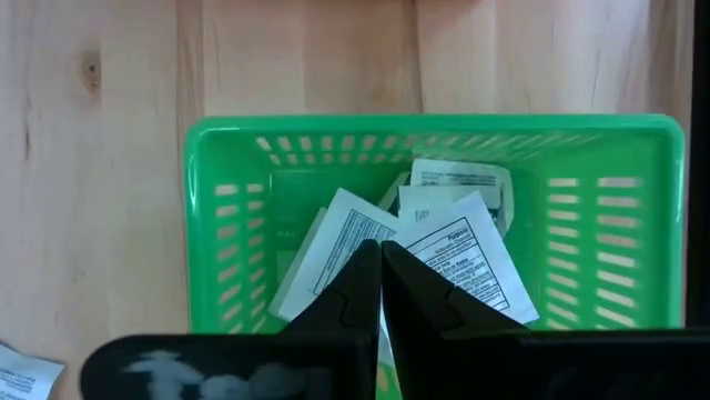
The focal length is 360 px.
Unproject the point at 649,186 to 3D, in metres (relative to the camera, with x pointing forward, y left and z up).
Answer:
(0.118, -0.098, 0.004)

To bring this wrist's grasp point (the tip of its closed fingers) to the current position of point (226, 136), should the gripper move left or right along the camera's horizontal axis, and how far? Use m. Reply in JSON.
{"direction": "left", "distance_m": 0.047}

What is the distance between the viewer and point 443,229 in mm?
128

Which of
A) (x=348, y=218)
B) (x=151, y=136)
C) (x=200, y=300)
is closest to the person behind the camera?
(x=200, y=300)

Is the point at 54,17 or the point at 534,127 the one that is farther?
the point at 54,17

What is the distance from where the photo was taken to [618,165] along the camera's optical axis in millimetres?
127

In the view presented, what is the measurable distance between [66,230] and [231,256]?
0.091m

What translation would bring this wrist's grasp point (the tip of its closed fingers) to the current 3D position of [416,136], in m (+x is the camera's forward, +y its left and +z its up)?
(0.005, -0.010, 0.038)

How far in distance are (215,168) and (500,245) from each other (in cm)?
9.8

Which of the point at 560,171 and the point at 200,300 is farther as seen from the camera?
the point at 560,171

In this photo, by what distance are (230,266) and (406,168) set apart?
83 millimetres

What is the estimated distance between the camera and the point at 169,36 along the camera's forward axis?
0.515ft

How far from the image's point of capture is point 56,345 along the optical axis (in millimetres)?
159

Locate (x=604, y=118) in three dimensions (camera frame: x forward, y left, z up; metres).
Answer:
(0.111, -0.078, 0.025)

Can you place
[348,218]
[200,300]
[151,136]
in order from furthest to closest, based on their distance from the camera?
1. [151,136]
2. [348,218]
3. [200,300]

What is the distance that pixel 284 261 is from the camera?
0.528 ft

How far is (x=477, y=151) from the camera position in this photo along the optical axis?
14.0 cm

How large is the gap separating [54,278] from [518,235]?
0.684 feet

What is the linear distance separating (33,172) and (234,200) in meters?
0.102

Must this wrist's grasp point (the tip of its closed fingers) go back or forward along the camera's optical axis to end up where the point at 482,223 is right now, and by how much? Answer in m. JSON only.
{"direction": "forward", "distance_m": 0.019}

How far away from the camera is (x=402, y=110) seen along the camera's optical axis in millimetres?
164

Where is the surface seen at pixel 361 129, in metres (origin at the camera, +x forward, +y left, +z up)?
(0.108, -0.003, 0.021)

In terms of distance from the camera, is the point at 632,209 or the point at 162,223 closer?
the point at 632,209

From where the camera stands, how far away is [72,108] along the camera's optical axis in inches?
6.14

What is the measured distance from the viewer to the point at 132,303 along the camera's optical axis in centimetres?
16.1

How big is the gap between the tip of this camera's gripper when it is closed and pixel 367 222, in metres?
0.028

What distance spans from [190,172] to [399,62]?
0.105 m
